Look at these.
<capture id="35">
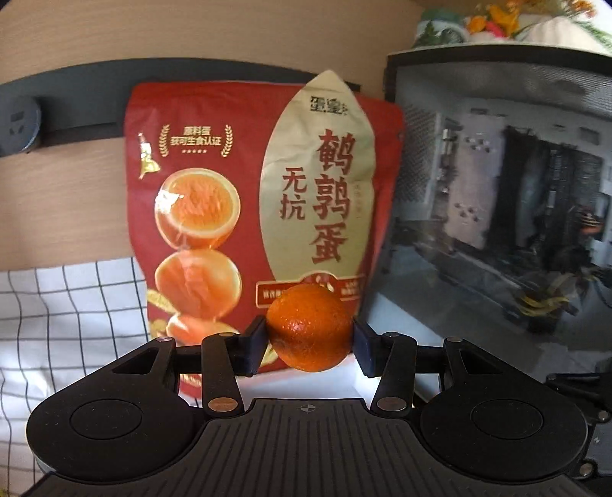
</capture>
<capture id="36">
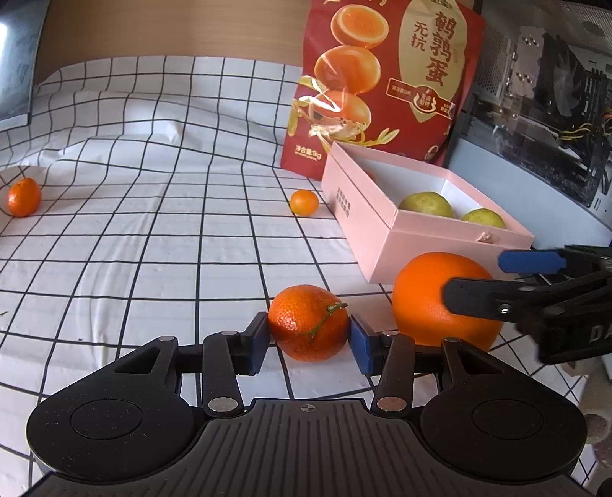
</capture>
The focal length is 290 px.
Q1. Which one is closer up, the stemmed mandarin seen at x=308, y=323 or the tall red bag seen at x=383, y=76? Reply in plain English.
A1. Weighing the stemmed mandarin seen at x=308, y=323 against the tall red bag seen at x=383, y=76 for camera distance, the nearer is the stemmed mandarin.

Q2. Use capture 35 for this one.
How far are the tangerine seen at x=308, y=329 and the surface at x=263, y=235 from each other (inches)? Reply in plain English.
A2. The distance of the tangerine seen at x=308, y=329 from the surface at x=263, y=235 is about 5.3 inches.

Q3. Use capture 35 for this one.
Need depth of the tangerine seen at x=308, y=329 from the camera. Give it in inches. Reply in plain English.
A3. The range from the camera to the tangerine seen at x=308, y=329 is 5.0 inches.

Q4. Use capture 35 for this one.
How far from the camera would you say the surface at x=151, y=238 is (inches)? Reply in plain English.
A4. Relative to the camera, the surface at x=151, y=238 sits at a depth of 9.0 inches.

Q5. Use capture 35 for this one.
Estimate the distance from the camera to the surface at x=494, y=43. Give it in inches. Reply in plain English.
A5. The range from the camera to the surface at x=494, y=43 is 6.2 inches.

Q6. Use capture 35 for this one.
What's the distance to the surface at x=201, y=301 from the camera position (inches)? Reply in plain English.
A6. The range from the camera to the surface at x=201, y=301 is 9.9 inches.

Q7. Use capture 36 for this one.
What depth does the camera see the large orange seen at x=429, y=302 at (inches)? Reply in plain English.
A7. By my estimate, the large orange seen at x=429, y=302 is 5.7 inches from the camera.

